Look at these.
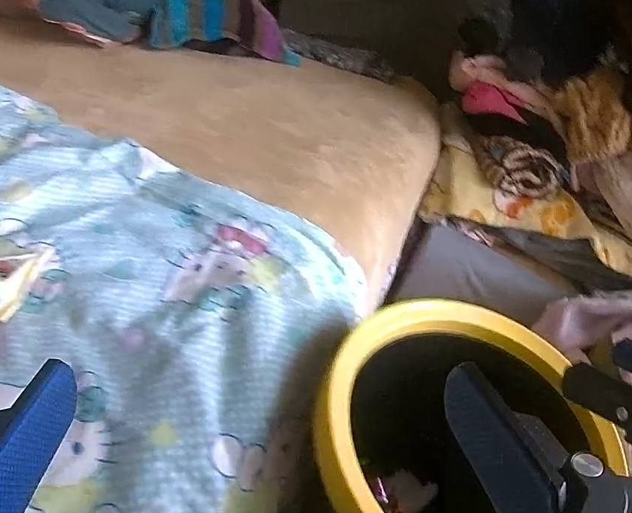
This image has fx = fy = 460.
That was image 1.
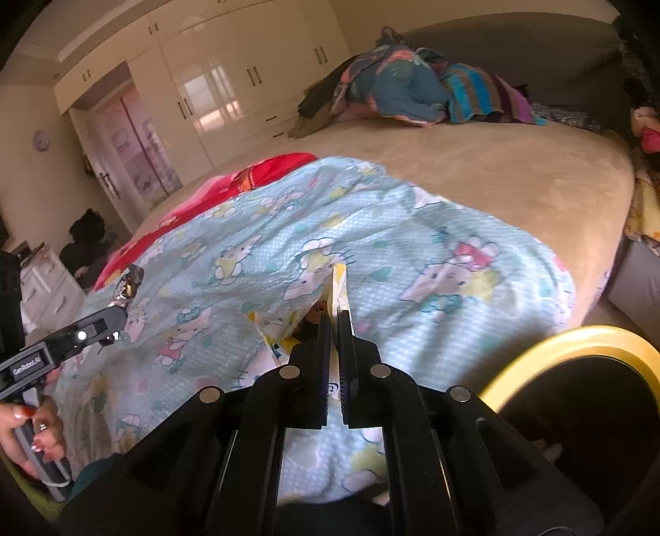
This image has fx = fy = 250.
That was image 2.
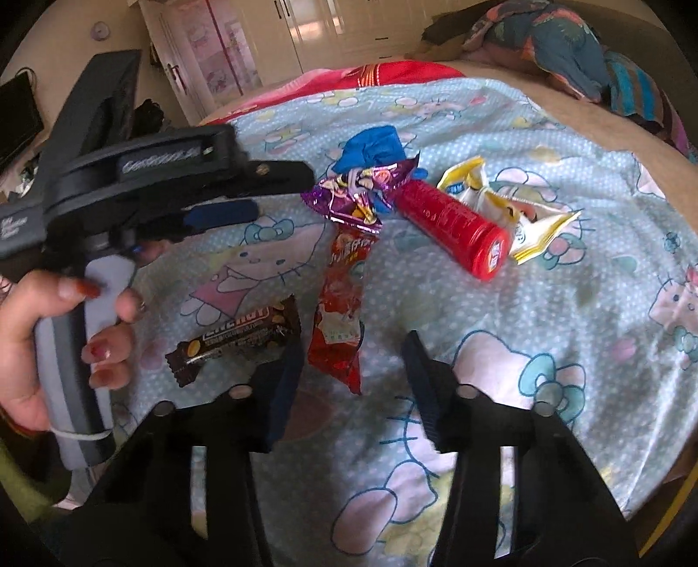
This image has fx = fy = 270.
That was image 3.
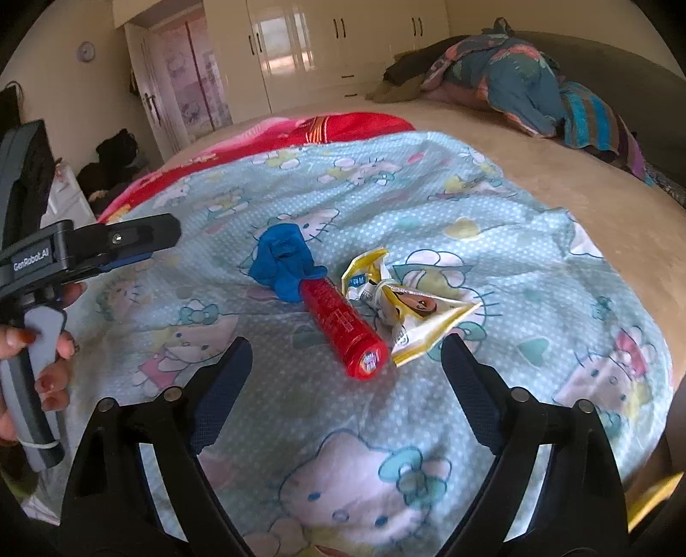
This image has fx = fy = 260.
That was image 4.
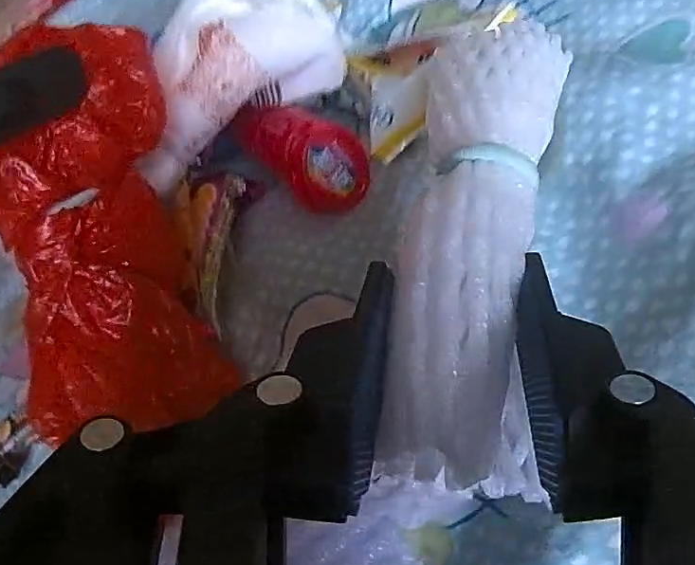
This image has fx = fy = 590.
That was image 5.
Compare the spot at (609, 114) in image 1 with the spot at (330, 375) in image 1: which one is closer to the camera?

spot at (330, 375) in image 1

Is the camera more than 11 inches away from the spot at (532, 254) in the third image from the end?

No.

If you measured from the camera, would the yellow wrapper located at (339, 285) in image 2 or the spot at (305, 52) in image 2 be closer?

yellow wrapper located at (339, 285) in image 2

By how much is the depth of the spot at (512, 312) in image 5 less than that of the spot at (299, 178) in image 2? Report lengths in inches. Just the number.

19

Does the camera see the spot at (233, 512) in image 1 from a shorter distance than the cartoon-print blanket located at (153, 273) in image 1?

Yes.

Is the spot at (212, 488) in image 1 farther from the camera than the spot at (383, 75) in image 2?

No.

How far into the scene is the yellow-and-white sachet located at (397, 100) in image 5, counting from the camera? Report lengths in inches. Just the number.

8

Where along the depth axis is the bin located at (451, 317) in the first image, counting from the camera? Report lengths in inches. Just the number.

15

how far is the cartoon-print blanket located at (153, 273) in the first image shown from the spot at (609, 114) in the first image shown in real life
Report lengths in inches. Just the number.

36

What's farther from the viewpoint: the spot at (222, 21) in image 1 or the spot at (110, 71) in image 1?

spot at (222, 21) in image 1

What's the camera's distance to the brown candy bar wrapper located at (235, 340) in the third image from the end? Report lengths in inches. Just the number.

5

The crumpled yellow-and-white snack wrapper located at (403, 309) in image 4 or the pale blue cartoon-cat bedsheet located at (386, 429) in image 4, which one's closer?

pale blue cartoon-cat bedsheet

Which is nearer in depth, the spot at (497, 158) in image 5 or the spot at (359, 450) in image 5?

spot at (359, 450) in image 5

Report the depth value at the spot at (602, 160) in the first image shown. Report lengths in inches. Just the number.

34

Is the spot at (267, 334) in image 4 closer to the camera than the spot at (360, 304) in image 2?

Yes.

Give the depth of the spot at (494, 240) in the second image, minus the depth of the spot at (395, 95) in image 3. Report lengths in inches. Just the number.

-5

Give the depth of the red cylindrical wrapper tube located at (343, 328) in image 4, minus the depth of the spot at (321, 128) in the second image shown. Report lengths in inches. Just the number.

-51

